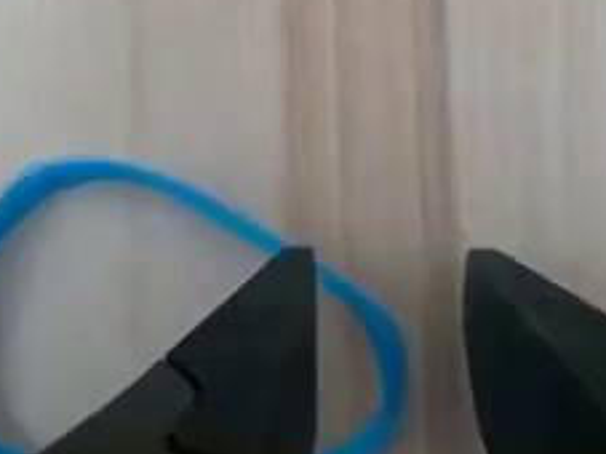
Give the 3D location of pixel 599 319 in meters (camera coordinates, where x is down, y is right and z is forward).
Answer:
(0.009, 0.029, 0.085)

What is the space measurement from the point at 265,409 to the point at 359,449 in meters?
0.05

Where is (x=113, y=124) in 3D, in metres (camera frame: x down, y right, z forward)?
(-0.016, -0.029, 0.131)

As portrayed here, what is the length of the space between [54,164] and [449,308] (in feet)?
0.20

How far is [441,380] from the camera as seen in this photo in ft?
0.39

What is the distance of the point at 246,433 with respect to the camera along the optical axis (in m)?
0.06

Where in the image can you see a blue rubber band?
(4, 329)

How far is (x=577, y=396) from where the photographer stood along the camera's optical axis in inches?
2.93

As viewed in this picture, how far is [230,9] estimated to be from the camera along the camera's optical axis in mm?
129

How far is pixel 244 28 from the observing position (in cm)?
12.8

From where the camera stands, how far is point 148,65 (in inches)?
5.15

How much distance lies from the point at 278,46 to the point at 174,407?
0.07m

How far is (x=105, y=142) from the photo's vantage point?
0.431ft

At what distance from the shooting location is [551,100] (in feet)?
0.39

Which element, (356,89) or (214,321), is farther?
(356,89)

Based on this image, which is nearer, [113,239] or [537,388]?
[537,388]
